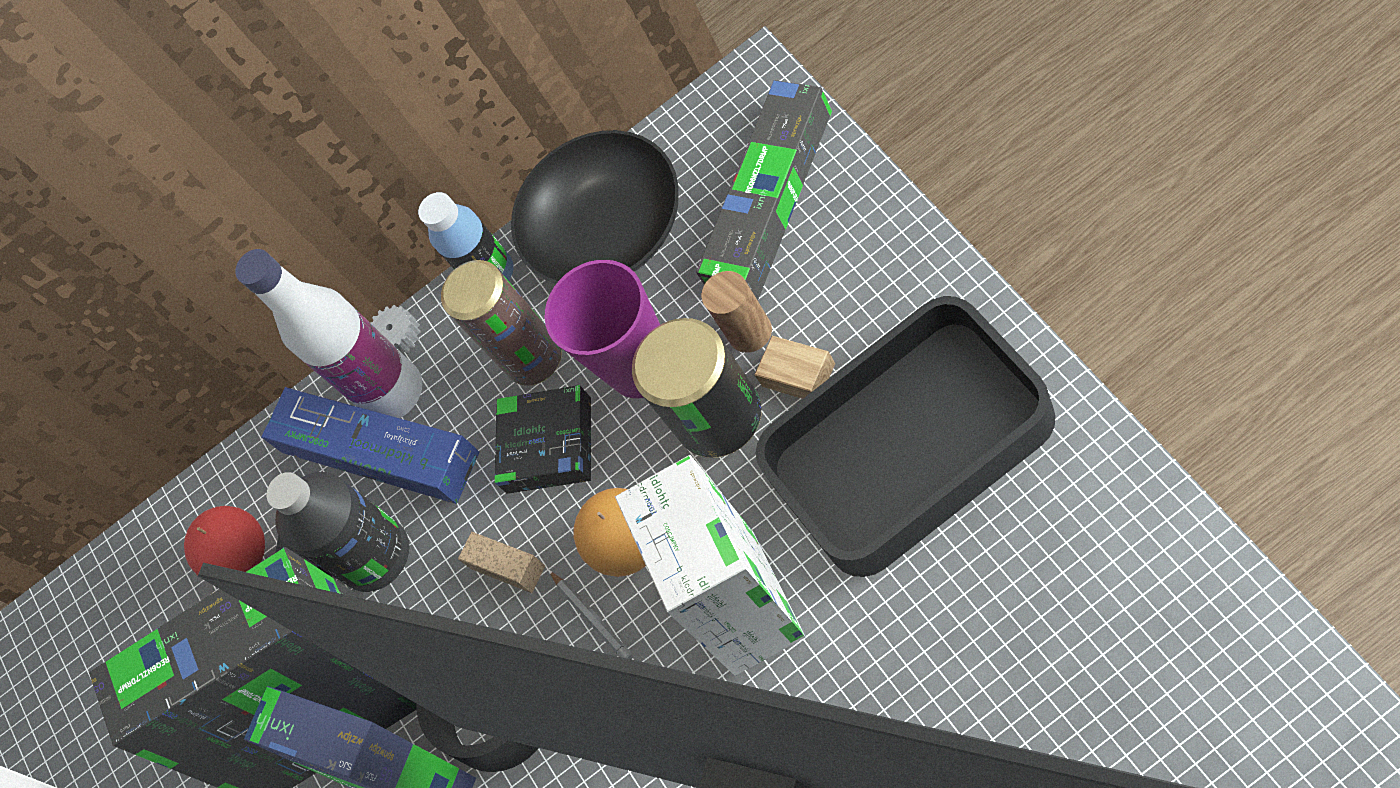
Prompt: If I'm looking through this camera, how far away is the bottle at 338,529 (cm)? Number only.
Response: 138

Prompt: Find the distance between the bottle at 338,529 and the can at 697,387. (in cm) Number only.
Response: 30

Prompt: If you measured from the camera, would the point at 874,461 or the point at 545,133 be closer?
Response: point at 874,461

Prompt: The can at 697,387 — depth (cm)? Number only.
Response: 133

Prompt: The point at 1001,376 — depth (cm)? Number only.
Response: 137

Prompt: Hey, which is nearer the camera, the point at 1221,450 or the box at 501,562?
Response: box at 501,562

